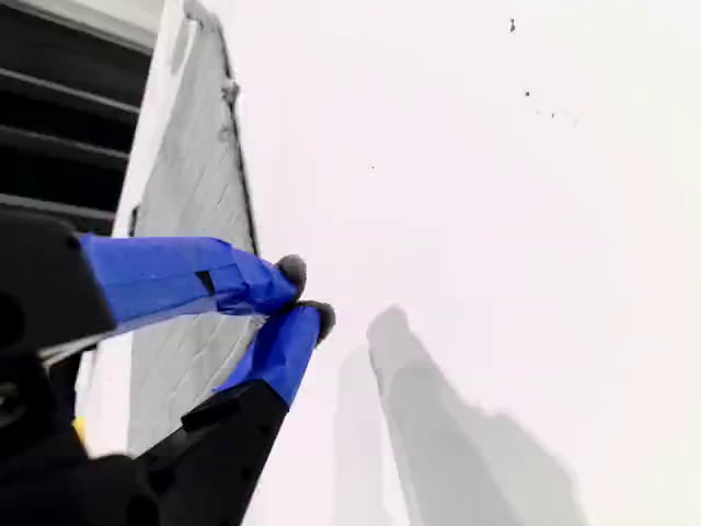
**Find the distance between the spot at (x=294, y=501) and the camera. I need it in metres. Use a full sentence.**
The distance from the camera to the spot at (x=294, y=501) is 0.197 m.

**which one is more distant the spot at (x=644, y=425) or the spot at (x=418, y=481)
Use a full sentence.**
Of the spot at (x=644, y=425) and the spot at (x=418, y=481), the camera is farther from the spot at (x=418, y=481).

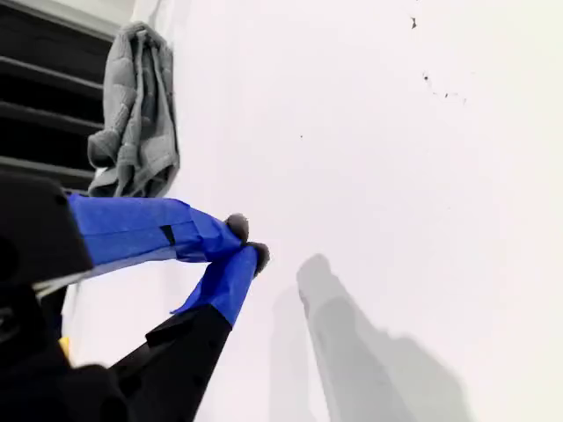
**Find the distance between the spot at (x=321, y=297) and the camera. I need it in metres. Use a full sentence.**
The distance from the camera to the spot at (x=321, y=297) is 0.153 m.

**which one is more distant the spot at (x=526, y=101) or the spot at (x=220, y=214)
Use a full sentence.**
Of the spot at (x=526, y=101) and the spot at (x=220, y=214), the camera is farther from the spot at (x=220, y=214).

